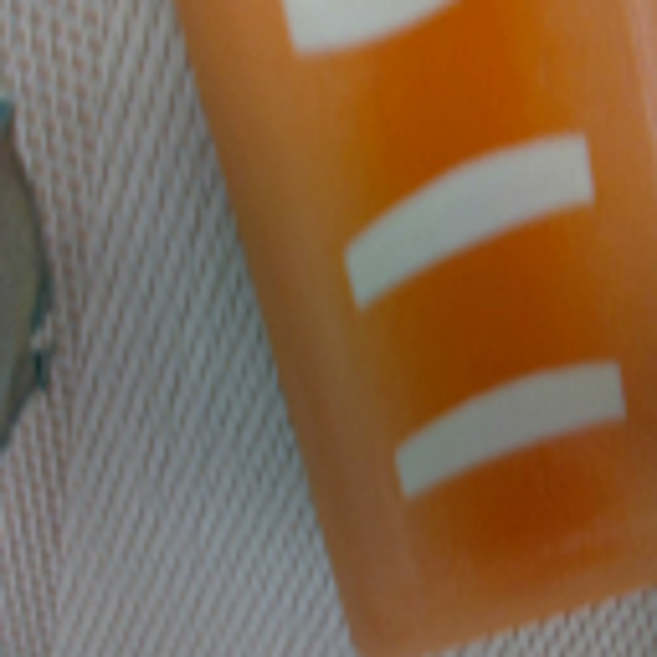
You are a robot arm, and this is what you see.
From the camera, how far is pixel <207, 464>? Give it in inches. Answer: 4 inches
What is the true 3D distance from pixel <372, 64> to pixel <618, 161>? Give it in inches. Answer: 1 inch
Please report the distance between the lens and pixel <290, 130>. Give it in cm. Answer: 6 centimetres
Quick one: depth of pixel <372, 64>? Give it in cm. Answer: 6 centimetres
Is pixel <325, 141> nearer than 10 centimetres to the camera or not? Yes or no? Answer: yes
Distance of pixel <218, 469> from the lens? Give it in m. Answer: 0.10 metres
